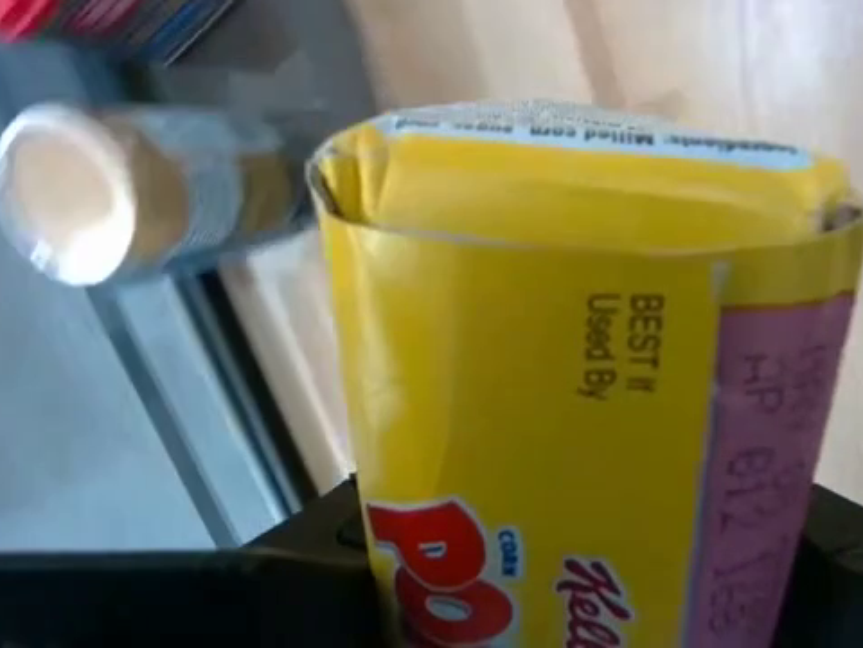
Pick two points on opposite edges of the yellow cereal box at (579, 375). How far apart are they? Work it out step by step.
True size ≈ 4.5 cm
Opposite edges: (344, 375), (835, 375)
Size in pixels = 835 - 344 = 491 px
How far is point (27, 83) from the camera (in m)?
0.292
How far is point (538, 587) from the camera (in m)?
0.058
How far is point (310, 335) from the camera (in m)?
0.333
